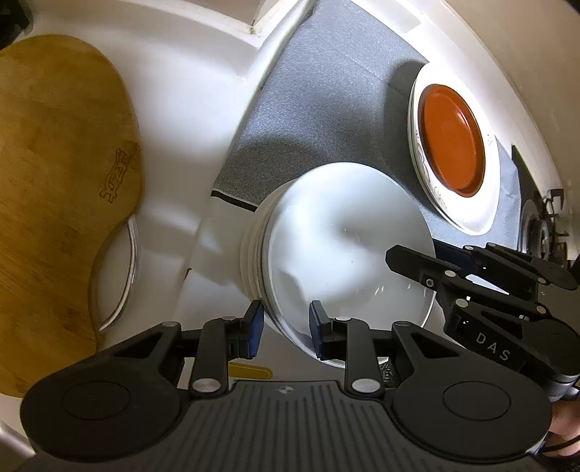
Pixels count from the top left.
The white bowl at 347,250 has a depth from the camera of 6.5in.
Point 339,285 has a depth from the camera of 6.6in.
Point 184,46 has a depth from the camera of 6.3in.
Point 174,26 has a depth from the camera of 5.5in.
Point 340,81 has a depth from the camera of 9.0in.
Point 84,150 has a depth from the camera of 5.8in.
